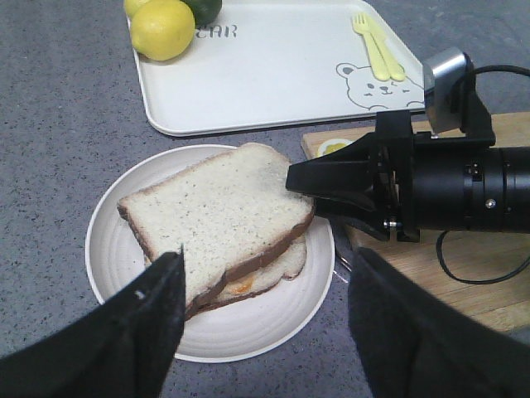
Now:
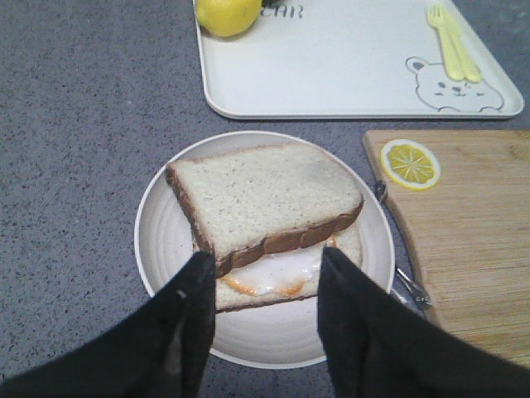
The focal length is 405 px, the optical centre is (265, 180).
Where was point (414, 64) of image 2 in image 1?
[344, 69]
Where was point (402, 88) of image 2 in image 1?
[334, 92]
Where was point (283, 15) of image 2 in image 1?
[218, 35]
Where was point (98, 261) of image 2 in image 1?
[52, 287]
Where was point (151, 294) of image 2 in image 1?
hidden
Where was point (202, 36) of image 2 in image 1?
[141, 61]
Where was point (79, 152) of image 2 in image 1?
[26, 184]
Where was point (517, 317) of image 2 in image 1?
[451, 287]
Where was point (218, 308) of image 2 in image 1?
hidden
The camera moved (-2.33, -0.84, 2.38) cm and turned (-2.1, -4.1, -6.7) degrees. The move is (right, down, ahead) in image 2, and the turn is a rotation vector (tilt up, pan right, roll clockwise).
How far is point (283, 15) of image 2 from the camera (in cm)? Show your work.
Match in image 1: (218, 35)
Lens distortion: small
Corrected for the turn = (218, 35) rotated by (2.1, 4.1, 6.7) degrees = (265, 16)
Parallax in x = 265 - 283 = -18 px
Pixels from centre = 265 - 265 = 0 px
Depth = (focal length · move right - pixels from centre · move ahead) / parallax = (405 · (-2.33) - 0 · 2.38) / (-18) = (-943.65 - 0) / (-18) = -943.65 / (-18) = 52.4 cm
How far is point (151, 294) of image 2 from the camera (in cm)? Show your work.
Match in image 1: hidden, so can't triangulate
Depth ≈ 26.4 cm
